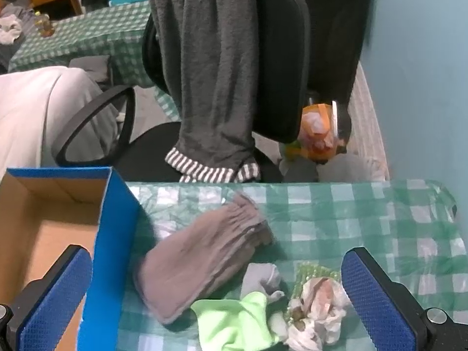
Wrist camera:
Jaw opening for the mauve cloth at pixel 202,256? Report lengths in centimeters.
Around 9.1 centimeters, I'd say.
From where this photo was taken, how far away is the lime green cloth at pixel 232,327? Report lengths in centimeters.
Close to 35.6 centimeters.
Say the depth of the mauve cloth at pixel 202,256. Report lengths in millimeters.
Looks like 389 millimeters.
